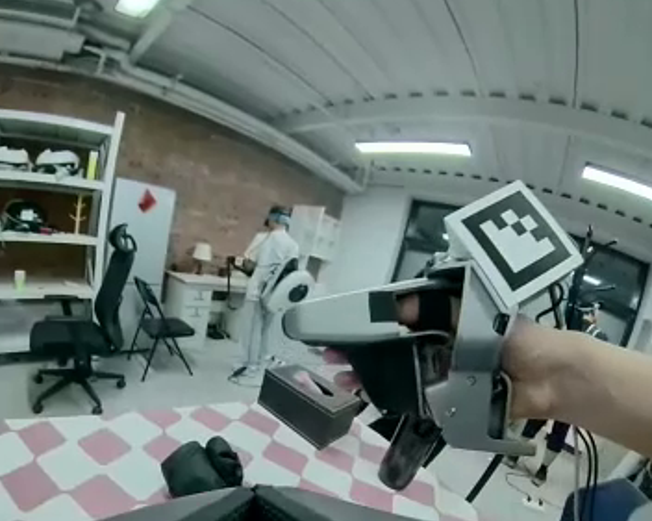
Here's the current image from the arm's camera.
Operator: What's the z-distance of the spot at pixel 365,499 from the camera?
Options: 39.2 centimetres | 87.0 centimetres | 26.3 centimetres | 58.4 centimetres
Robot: 39.2 centimetres
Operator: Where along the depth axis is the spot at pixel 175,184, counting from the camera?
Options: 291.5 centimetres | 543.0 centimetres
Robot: 291.5 centimetres
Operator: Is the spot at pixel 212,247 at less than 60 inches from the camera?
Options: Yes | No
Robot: No
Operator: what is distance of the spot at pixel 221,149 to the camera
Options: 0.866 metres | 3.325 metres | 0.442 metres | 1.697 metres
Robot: 3.325 metres
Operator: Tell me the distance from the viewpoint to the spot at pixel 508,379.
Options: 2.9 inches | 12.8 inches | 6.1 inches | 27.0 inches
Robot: 6.1 inches
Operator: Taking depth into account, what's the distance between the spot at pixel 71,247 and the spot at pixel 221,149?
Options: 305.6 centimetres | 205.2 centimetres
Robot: 205.2 centimetres
